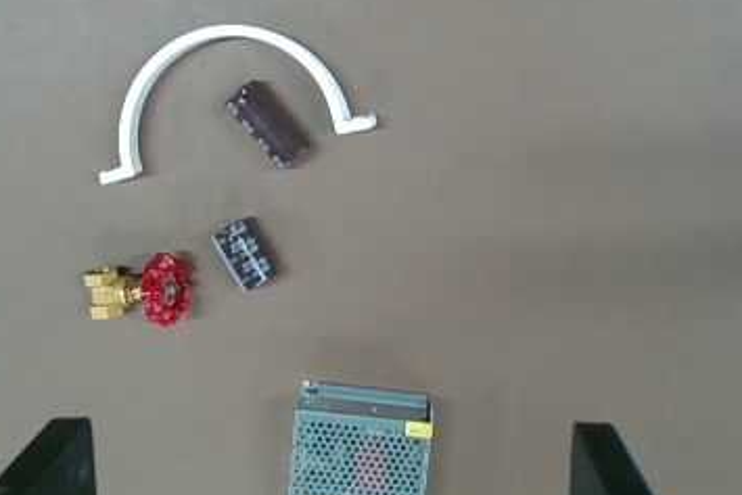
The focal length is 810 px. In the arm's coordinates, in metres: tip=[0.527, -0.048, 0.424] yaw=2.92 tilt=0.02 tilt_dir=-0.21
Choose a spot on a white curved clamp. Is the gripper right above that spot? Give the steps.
White curved clamp: at (350, 122)
Spot straight below the gripper: (381, 194)
Gap right in the image ~ -0.020 m
Gap up in the image ~ 0.054 m
Image right, in the arm's axes = (cos(yaw), sin(yaw)) = (cos(2.92), sin(2.92)) = (-0.976, 0.220)
Image up, in the arm's axes = (-sin(yaw), cos(yaw)) = (-0.220, -0.976)
Move = gap right * image right + gap up * image up = -0.020 * (-0.976, 0.220) + 0.054 * (-0.220, -0.976) = (0.008, -0.057) m
New position = tip + move = (0.527, -0.048) + (0.008, -0.057) = (0.535, -0.105) m
Length of the move = sqrt(0.008**2 + (-0.057)**2) = 0.058 m
Lined up (within 0.02 m)? 0.058 >= 0.02, so no
